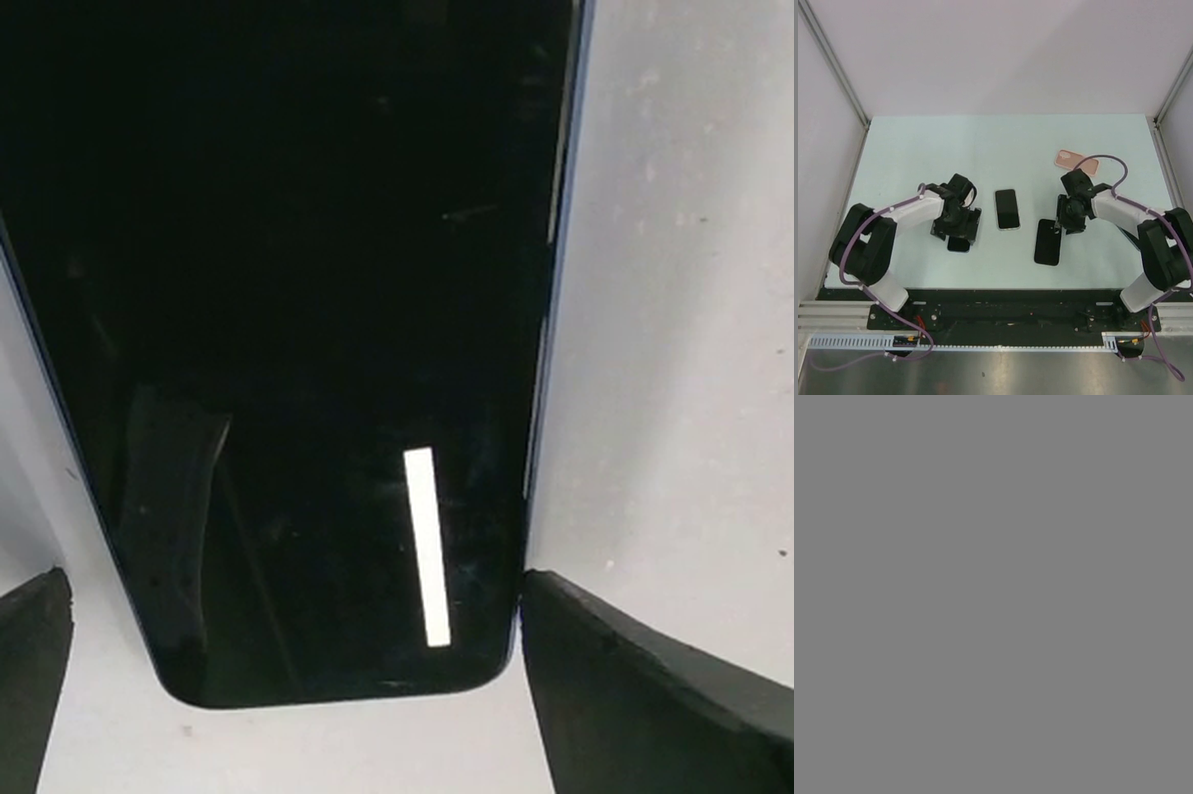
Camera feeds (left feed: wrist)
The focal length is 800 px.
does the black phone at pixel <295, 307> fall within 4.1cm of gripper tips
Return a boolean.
false
